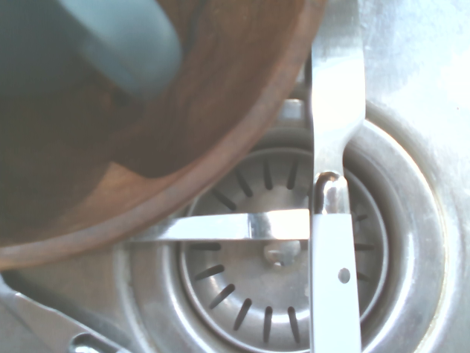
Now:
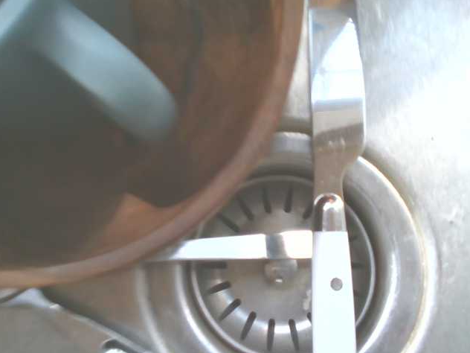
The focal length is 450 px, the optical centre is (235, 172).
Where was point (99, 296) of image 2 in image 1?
[71, 283]
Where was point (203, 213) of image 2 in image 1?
[204, 184]
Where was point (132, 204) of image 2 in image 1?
[114, 175]
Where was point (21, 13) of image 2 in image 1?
out of view
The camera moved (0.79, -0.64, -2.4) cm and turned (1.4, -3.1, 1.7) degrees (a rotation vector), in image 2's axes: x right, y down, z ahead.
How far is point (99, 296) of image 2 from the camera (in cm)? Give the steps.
In image 1: (71, 283)
Lens distortion: small
With the camera's turn undone = (71, 283) rotated by (-1.4, 3.1, -1.7) degrees = (101, 297)
Shift in x = 101 − 99 = 2 px, too small to triangulate
Depth ≈ 18.7 cm
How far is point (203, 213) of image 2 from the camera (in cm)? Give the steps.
In image 1: (204, 184)
Lens distortion: small
With the camera's turn undone = (204, 184) rotated by (-1.4, 3.1, -1.7) degrees = (229, 196)
Shift in x = 229 − 203 = 26 px
Pixels from centre = 229 − 235 = -6 px
Depth = (focal length × move right − pixels from centre × move ahead) ÷ shift = (450 × 0.79 − (-6) × (-2.4)) ÷ 26 = (355.5 − 14.4) ÷ 26 = 341.1 ÷ 26 = 13.1 cm
